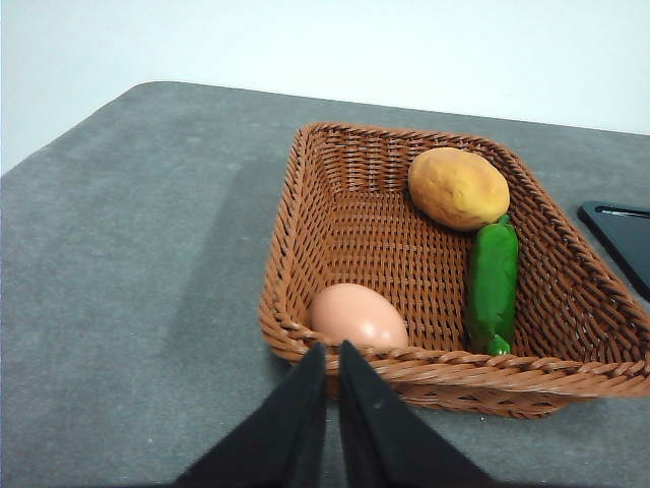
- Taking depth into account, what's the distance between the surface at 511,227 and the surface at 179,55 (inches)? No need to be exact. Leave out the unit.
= 22
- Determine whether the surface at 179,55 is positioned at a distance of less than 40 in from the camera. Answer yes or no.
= Yes
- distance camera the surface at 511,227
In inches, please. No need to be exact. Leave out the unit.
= 13
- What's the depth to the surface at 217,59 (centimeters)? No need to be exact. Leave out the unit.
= 69
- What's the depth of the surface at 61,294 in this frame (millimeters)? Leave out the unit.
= 299
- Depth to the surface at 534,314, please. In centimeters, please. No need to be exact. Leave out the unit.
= 29
